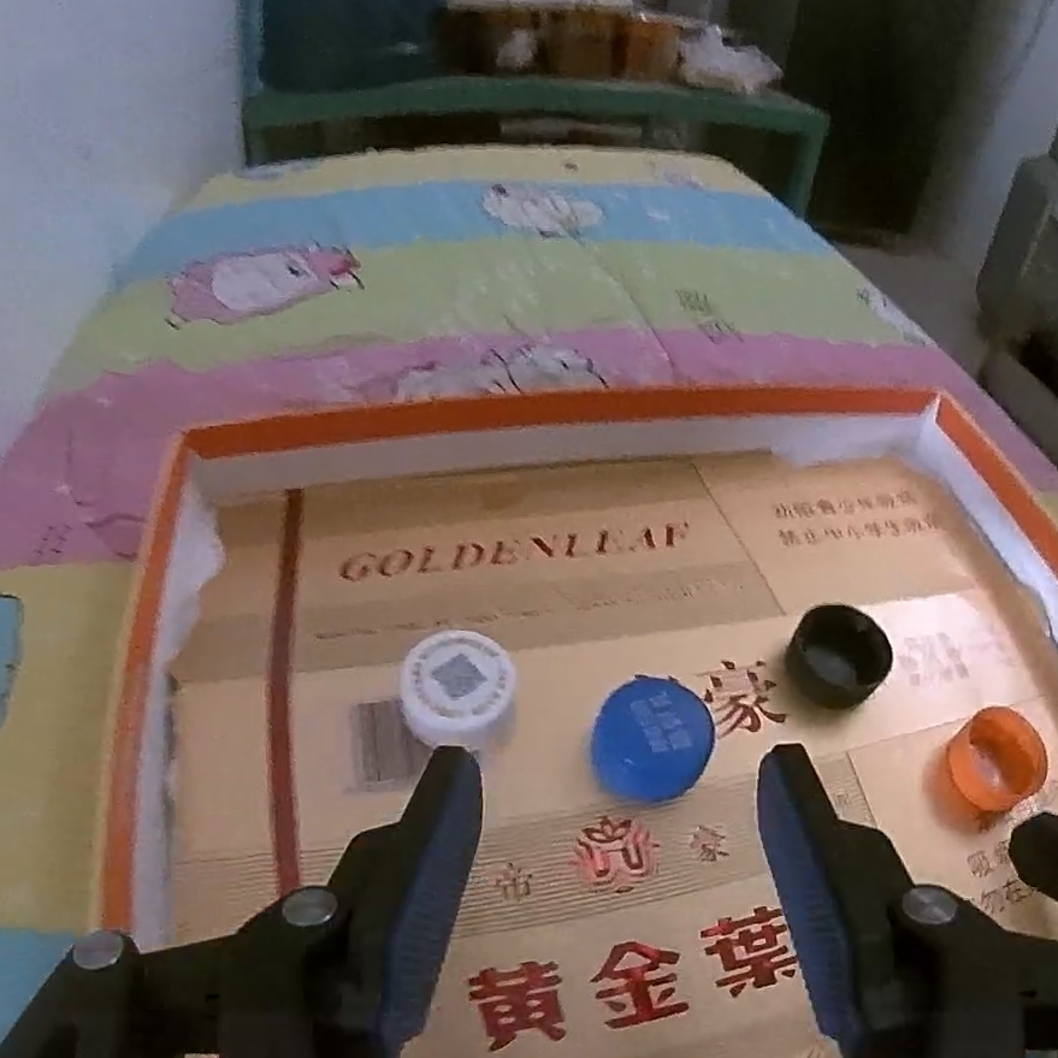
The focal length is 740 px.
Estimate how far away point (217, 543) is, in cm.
22.0
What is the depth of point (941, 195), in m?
2.018
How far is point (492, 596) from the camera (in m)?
0.218
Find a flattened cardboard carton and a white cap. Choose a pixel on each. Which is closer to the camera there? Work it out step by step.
Flattened cardboard carton: pixel (586, 573), depth ≈ 23.1 cm
White cap: pixel (460, 690), depth ≈ 17.6 cm
Depths: 17.6 < 23.1
Answer: white cap
